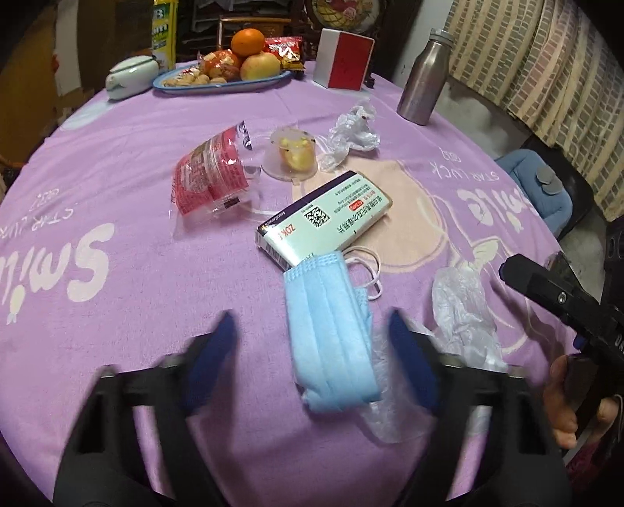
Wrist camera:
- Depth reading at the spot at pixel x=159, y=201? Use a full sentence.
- The distance from the camera to the spot at pixel x=159, y=201 is 0.173m.
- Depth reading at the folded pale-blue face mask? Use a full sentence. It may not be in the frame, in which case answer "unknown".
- In this image, the depth of the folded pale-blue face mask is roughly 0.092m.
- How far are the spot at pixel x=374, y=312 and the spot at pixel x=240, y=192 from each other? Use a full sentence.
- distance from the spot at pixel x=374, y=312 to the spot at pixel x=240, y=192 is roughly 0.121m
